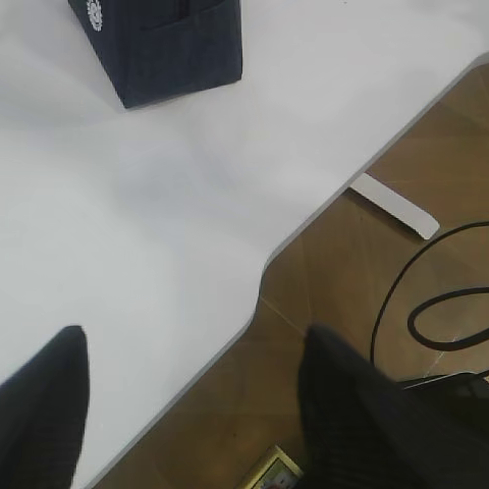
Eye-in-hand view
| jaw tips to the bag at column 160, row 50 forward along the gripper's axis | 352 millimetres |
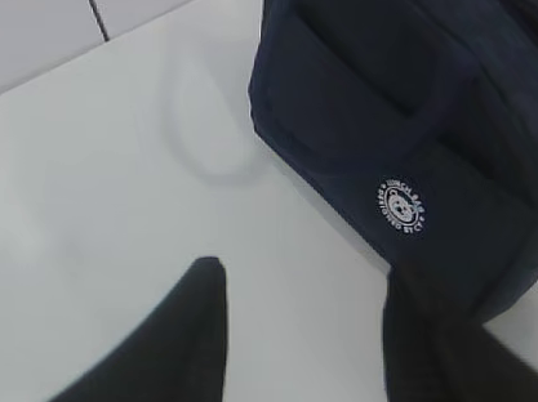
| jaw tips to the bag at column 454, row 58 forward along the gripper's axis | 189 millimetres |
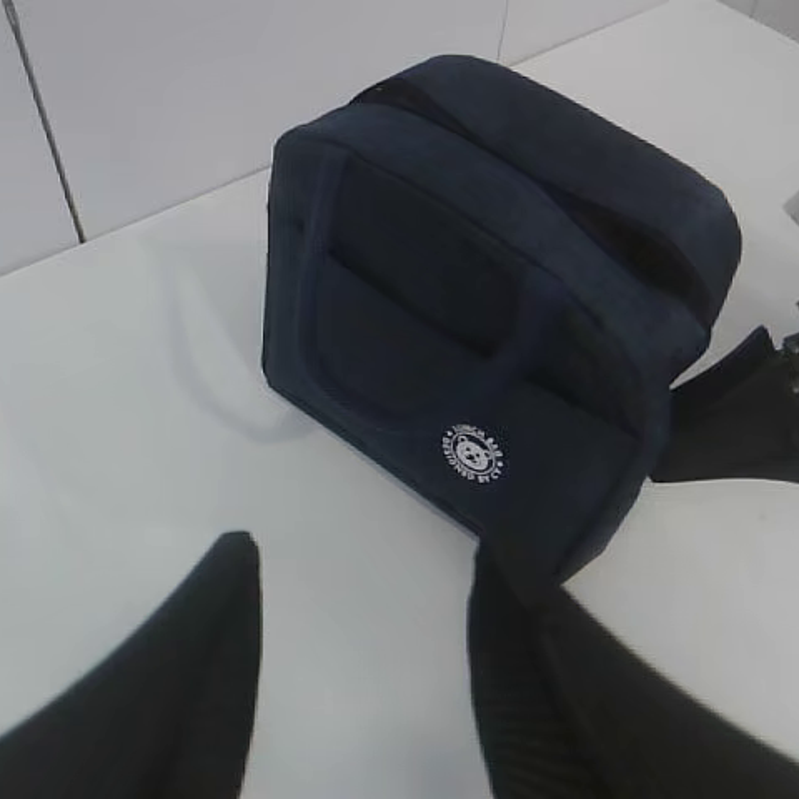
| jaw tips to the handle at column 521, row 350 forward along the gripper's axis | 230 millimetres |
